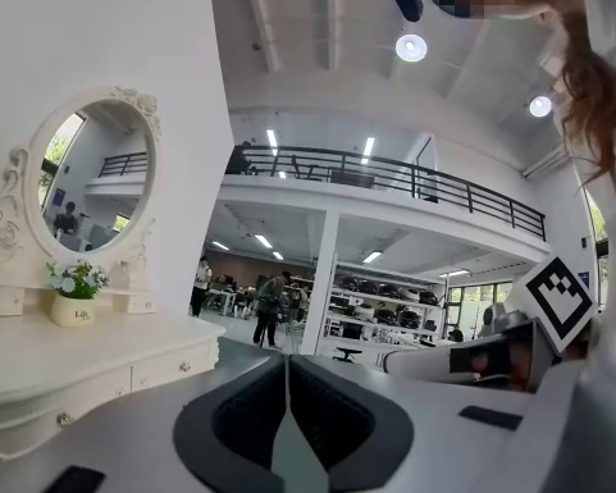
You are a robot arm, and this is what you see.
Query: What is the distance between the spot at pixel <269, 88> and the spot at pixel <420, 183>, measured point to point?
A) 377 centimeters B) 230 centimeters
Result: A
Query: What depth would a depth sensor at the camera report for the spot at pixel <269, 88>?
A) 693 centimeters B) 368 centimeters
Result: B
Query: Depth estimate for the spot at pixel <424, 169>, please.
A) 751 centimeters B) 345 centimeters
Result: B
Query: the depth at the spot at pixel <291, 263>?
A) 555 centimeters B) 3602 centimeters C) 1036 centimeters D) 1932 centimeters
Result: A
